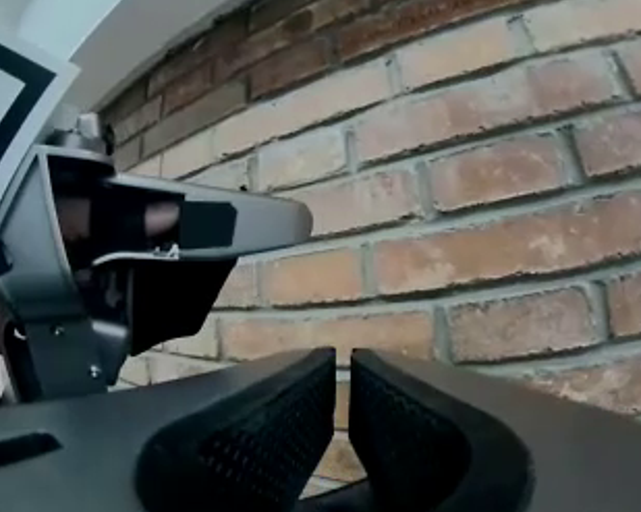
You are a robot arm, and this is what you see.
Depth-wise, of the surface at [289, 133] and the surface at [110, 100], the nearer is the surface at [289, 133].
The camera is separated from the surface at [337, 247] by 28 cm.
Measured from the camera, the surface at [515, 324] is 21 cm away.
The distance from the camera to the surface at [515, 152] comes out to 21 cm.
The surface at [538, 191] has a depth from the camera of 20 cm.
